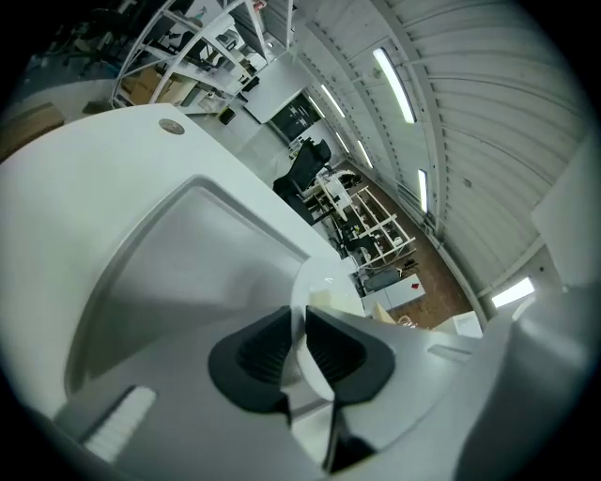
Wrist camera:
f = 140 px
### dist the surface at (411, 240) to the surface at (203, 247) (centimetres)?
362.2 cm

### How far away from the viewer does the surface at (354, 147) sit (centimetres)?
422.6 cm

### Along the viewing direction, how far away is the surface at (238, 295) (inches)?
4.7 in

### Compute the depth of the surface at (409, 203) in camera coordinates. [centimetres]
310.8 cm

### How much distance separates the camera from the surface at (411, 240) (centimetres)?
266.5 cm

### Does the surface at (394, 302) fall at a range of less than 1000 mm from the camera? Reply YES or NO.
NO

